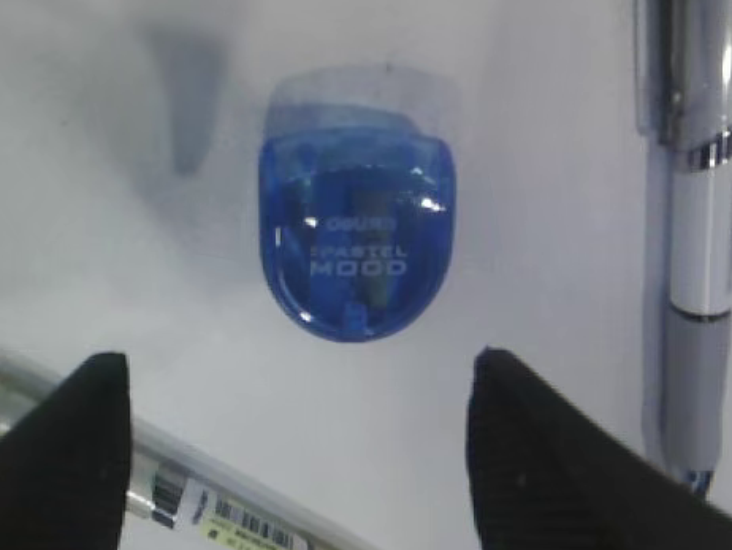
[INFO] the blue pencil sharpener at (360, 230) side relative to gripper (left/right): right
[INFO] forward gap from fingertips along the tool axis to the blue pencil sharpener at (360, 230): 0.03 metres
